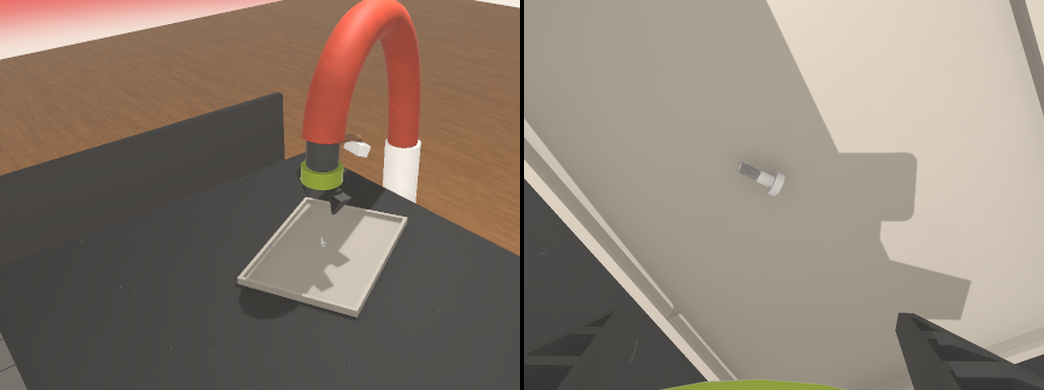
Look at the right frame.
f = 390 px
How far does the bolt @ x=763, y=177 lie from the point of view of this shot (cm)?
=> 18.4 centimeters.
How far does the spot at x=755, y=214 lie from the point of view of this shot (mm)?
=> 202 millimeters.
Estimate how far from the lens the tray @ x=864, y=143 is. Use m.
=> 0.187 meters.
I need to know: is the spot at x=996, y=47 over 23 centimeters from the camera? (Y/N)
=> N.
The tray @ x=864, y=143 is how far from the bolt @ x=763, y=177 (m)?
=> 0.050 meters.
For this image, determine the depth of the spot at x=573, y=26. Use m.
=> 0.161 meters.
